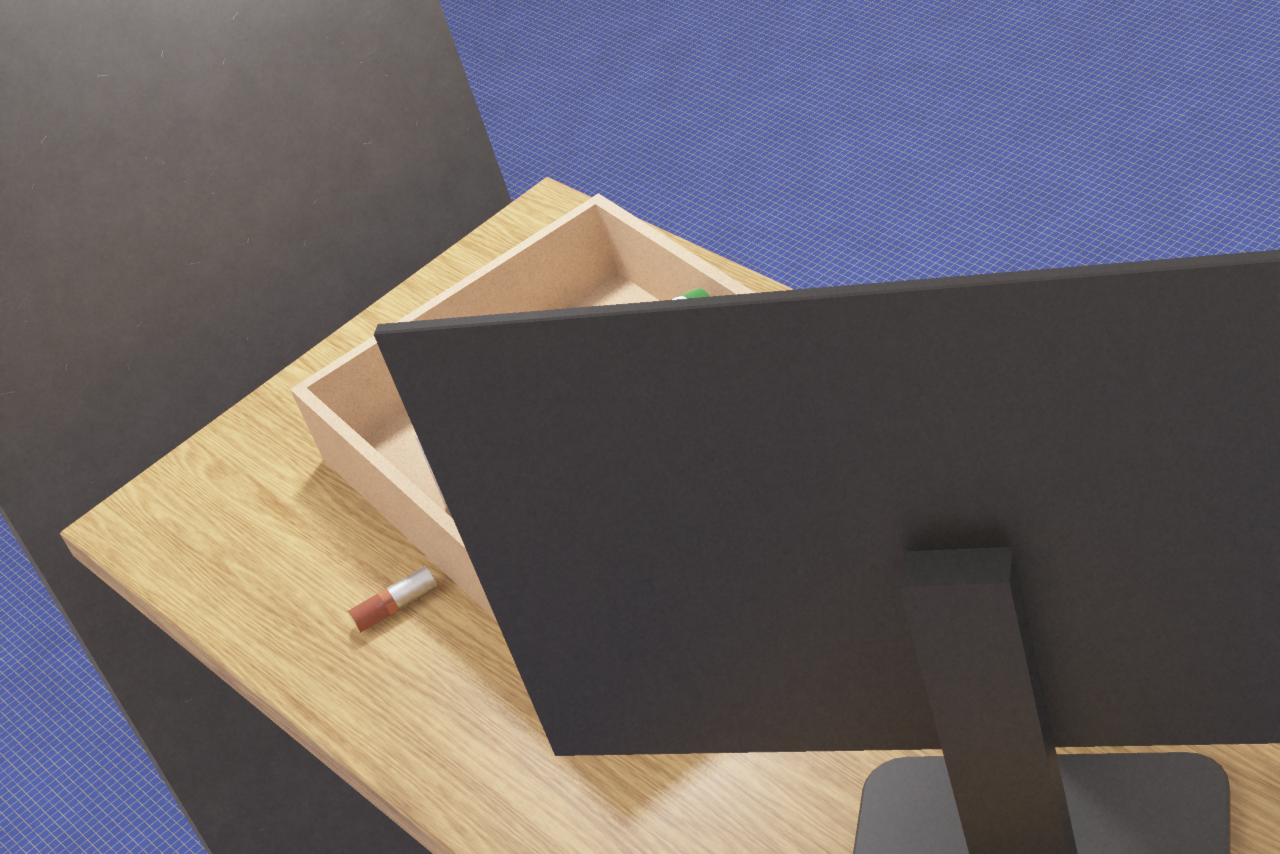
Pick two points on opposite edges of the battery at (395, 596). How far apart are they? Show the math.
Real span ~ 6.6 cm
Edges: (353, 621), (433, 575)
Span in the image = sqrt((433 - 353)**2 + (621 - 575)**2) = 92 px
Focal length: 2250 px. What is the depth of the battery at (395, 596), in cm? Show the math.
Depth = focal length * real span / span in the image = 2250 * 6.6 / 92 = 161.4 cm
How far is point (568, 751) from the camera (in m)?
1.31
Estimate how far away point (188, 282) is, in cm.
191.8
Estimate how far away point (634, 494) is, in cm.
115.7
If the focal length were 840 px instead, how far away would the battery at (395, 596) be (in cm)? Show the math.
Depth = focal length * real span / span in the image = 840 * 6.6 / 92 = 60.3 cm
